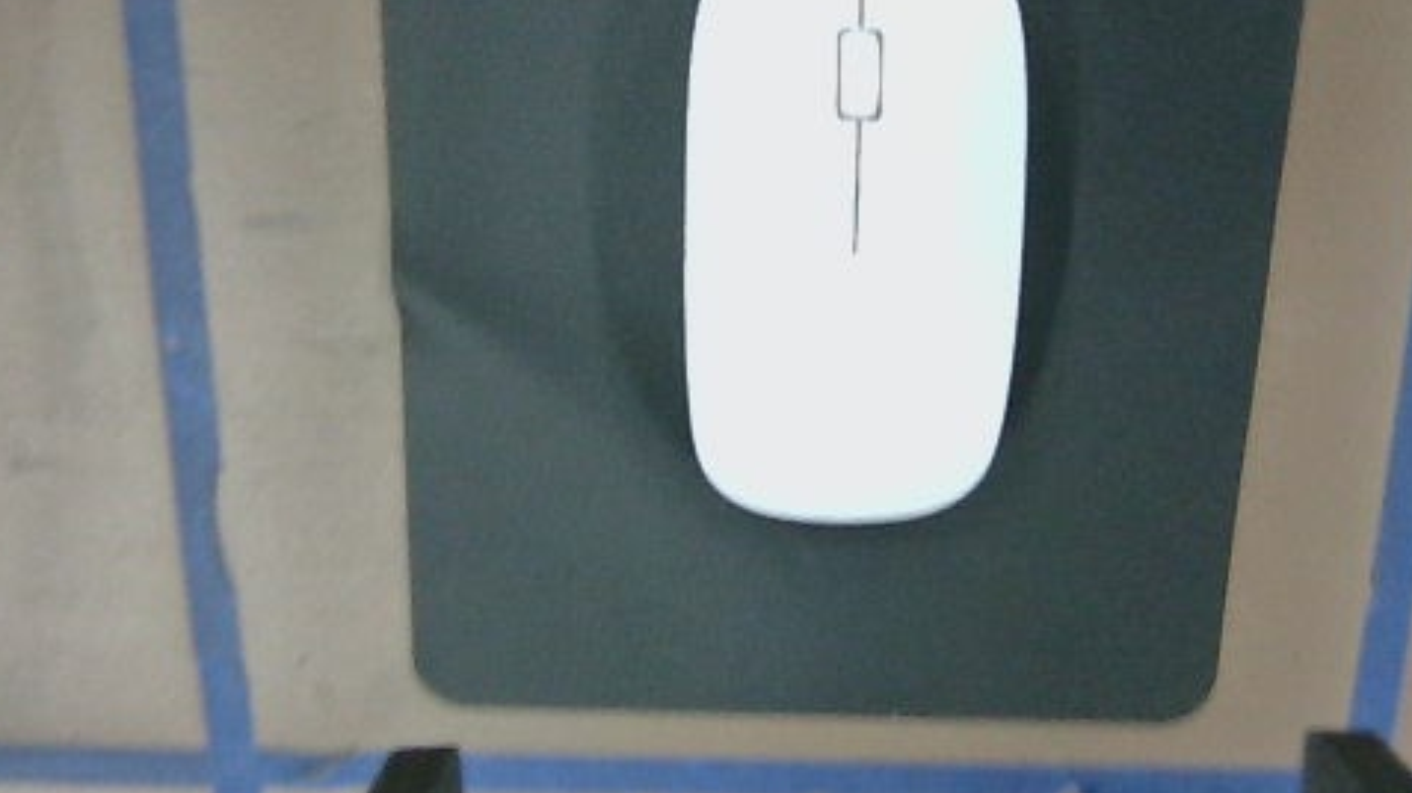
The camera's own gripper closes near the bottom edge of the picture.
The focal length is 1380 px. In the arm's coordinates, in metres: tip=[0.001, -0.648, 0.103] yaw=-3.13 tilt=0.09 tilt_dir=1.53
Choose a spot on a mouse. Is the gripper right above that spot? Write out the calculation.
Mouse: pixel (856, 57)
Where the gripper would land: (839, 482)
Error right in the picture ≈ 0.004 m
Error up in the picture ≈ 0.079 m
Picture right, in the arm's axes = (cos(yaw), sin(yaw)) = (cos(-3.13), sin(-3.13)) = (-1.000, -0.012)
Picture up, in the arm's axes = (-sin(yaw), cos(yaw)) = (0.012, -1.000)
Move = error right × picture right + error up × picture up = 0.004 × (-1.000, -0.012) + 0.079 × (0.012, -1.000) = (-0.003, -0.079) m
New position = tip + move = (0.001, -0.648) + (-0.003, -0.079) = (-0.002, -0.727) m
Length of the move = √((-0.003)² + (-0.079)²) = 0.079 m
Lined up (within 0.02 m)? 0.079 ≥ 0.02, so no
